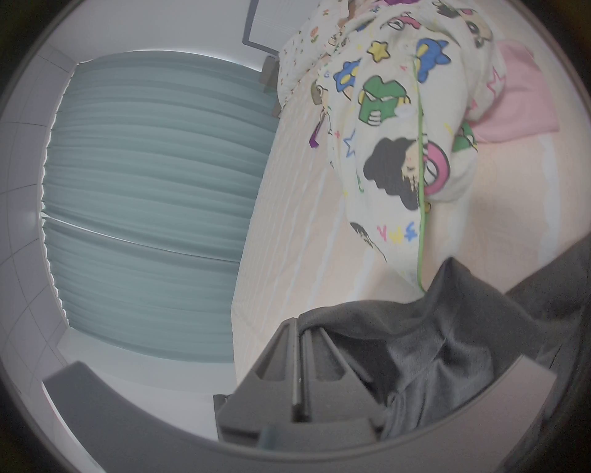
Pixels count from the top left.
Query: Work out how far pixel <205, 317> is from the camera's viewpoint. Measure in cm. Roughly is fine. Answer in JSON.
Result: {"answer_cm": 149}
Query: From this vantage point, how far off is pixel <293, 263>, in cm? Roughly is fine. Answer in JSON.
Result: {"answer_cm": 34}
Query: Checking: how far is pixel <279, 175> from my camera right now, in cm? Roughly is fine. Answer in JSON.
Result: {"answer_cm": 60}
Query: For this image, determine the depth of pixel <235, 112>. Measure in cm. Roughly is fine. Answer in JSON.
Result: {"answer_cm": 105}
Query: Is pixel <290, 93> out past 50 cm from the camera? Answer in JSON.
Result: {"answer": true}
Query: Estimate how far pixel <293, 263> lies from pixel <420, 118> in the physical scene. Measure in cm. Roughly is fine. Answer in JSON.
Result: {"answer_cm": 31}
